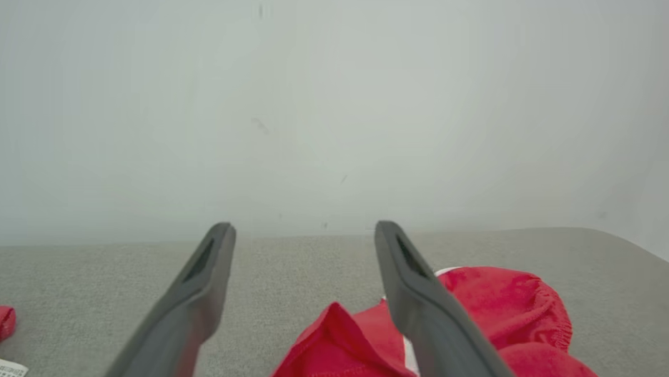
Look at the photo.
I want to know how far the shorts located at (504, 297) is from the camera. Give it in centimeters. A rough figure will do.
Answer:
About 31 cm.
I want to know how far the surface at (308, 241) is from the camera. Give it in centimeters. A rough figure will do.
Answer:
About 42 cm.
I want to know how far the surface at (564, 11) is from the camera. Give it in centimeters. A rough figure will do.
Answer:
About 67 cm.
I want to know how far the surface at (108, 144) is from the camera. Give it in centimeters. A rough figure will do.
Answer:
About 47 cm.
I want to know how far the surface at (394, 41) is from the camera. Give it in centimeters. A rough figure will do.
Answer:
About 57 cm.
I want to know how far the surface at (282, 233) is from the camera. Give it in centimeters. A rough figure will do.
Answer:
About 63 cm.
